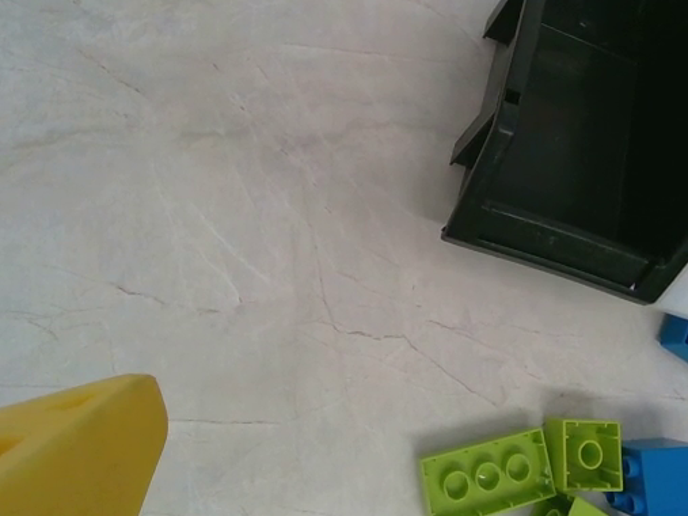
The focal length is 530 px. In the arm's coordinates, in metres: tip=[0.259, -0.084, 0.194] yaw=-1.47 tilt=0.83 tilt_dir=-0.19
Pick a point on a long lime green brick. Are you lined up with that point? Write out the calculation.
Long lime green brick: at (491, 477)
Where the gripper would land if it went straight down: (316, 391)
Gap right in the image ≈ 0.084 m
Gap up in the image ≈ -0.041 m
Image right, in the arm's axes = (cos(yaw), sin(yaw)) = (cos(-1.47), sin(-1.47)) = (0.101, -0.995)
Image up, in the arm's axes = (-sin(yaw), cos(yaw)) = (0.995, 0.101)
Move = gap right · image right + gap up · image up = 0.084 · (0.101, -0.995) + (-0.041) · (0.995, 0.101) = (-0.032, -0.088) m
Target = tip + move = (0.259, -0.084) + (-0.032, -0.088) = (0.227, -0.172) m
Distance to move = √((-0.032)² + (-0.088)²) = 0.094 m
Lined up (within 0.02 m)? 0.094 ≥ 0.02, so no
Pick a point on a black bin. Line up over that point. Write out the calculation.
Black bin: at (593, 154)
Where the gripper would land if it went straight down: (316, 391)
Gap right in the image ≈ 0.162 m
Gap up in the image ≈ 0.136 m
Image right, in the arm's axes = (cos(yaw), sin(yaw)) = (cos(-1.47), sin(-1.47)) = (0.101, -0.995)
Image up, in the arm's axes = (-sin(yaw), cos(yaw)) = (0.995, 0.101)
Move = gap right · image right + gap up · image up = 0.162 · (0.101, -0.995) + 0.136 · (0.995, 0.101) = (0.152, -0.147) m
Target = tip + move = (0.259, -0.084) + (0.152, -0.147) = (0.411, -0.231) m
Distance to move = √(0.152² + (-0.147)²) = 0.211 m
Already lined up (within 0.02 m)? 0.211 ≥ 0.02, so no
